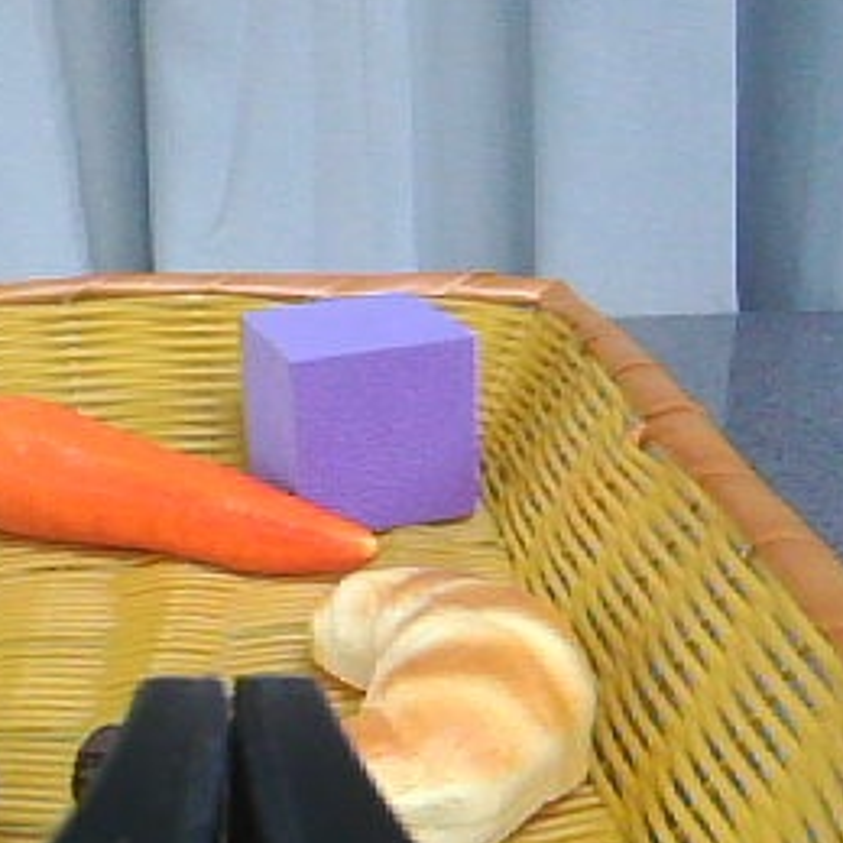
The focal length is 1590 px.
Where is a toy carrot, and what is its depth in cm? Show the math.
Location: (30, 465)
Edge pixels: (59, 540), (95, 419)
Size in pixels = √((95 − 59)² + (540 − 419)²) = 126 px
Physical size ≈ 3.9 cm
Depth = focal length × physical size ÷ size in pixels = 1590 × 3.9 ÷ 126 = 49.2 cm
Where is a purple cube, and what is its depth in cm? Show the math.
Location: (361, 423)
Edge pixels: (248, 413), (478, 413)
Size in pixels = 478 − 248 = 230 px
Physical size ≈ 7.3 cm
Depth = focal length × physical size ÷ size in pixels = 1590 × 7.3 ÷ 230 = 50.5 cm
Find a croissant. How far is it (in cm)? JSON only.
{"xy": [471, 724], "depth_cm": 32.0}
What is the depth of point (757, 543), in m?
0.340
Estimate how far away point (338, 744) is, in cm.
10.1
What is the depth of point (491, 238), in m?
0.770
